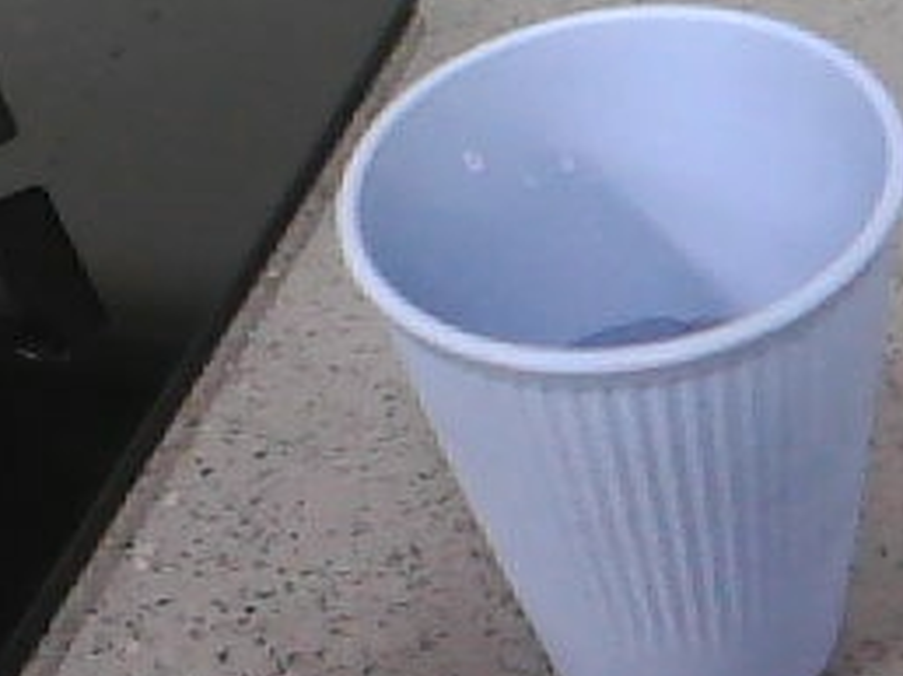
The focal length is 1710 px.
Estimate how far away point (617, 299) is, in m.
0.283
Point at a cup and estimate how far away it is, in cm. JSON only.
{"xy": [635, 359], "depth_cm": 21.8}
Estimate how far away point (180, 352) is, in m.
0.383
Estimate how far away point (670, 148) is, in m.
0.279
